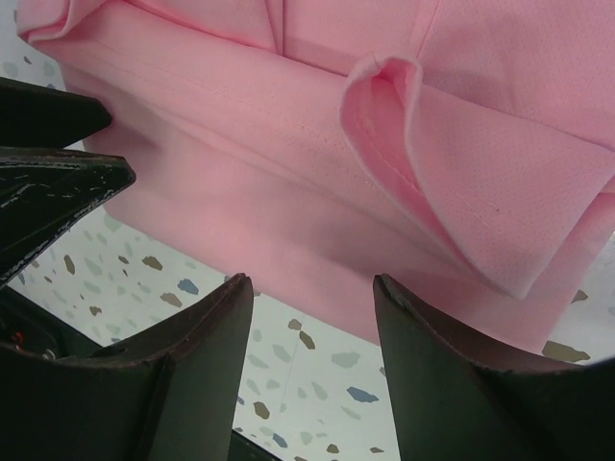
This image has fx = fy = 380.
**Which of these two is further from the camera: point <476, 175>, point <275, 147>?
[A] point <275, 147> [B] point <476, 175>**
A

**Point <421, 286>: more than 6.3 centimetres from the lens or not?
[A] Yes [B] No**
A

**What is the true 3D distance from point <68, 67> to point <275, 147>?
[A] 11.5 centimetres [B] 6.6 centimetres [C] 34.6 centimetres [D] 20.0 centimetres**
A

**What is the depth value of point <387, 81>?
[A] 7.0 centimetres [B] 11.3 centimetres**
B

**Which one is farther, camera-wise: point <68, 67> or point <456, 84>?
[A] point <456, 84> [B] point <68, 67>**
B

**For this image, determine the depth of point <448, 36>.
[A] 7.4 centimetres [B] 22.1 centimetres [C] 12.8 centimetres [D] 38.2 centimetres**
C

